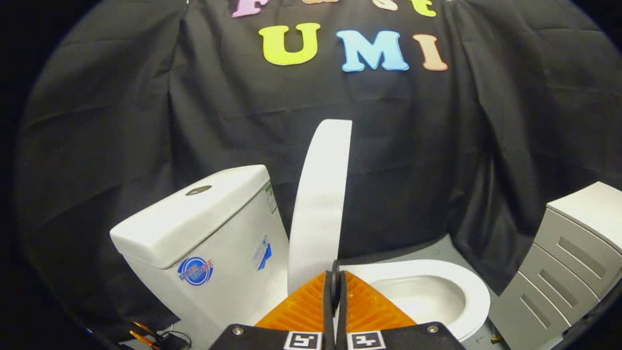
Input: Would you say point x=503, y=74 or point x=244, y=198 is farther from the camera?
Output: point x=503, y=74
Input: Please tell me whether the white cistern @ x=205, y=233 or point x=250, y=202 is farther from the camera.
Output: point x=250, y=202
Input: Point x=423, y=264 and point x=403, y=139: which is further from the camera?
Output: point x=403, y=139
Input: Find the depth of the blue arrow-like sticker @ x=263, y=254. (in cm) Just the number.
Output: 37.5
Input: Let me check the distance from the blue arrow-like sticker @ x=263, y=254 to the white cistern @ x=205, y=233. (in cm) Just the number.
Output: 16.8
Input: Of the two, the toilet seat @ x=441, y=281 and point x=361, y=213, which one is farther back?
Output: point x=361, y=213
